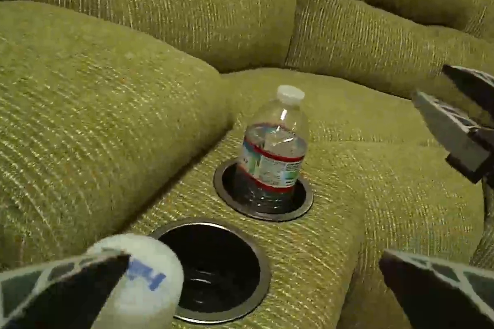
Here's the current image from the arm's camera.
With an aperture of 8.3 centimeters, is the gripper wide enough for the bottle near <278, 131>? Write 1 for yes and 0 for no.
1
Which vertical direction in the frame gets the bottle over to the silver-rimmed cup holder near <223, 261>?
down
